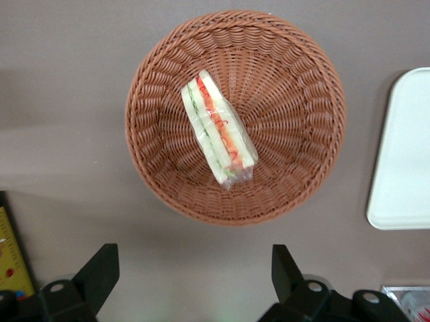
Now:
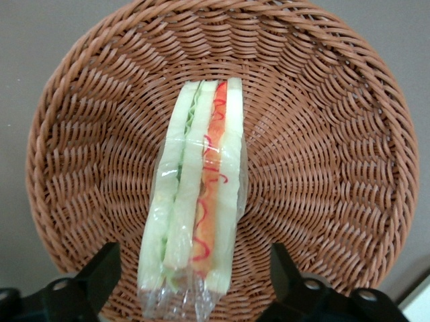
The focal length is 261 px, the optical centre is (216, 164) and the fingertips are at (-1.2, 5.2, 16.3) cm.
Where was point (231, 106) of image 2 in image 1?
[209, 87]
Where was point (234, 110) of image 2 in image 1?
[211, 87]
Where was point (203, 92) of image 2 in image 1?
[192, 89]
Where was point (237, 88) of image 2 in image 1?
[206, 75]
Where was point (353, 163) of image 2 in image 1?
[308, 87]
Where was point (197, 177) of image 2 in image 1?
[214, 129]
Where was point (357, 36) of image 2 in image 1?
[281, 20]
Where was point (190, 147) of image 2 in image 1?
[203, 119]
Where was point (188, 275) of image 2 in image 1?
[234, 166]
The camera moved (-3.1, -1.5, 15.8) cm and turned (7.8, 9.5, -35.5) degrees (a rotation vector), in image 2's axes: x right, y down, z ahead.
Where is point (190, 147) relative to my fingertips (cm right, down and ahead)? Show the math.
Same point in image 1: (203, 119)
Lens distortion: small, but the parallax is too slight for a reliable depth
Depth ≈ 15.7 cm
Right of the camera = (x - centre x) · depth / focal length = (190 - 216) · 15.7 / 261 = -1.6 cm
Down from the camera = (y - centre y) · depth / focal length = (147 - 164) · 15.7 / 261 = -1.0 cm
From the fingertips = (right, down, depth) - fingertips = (-1.6, -1.0, 15.7) - (-1.2, 5.2, 16.3) = (-0.4, -6.2, -0.6) cm
If I closed now, would that point be between the fingertips? no
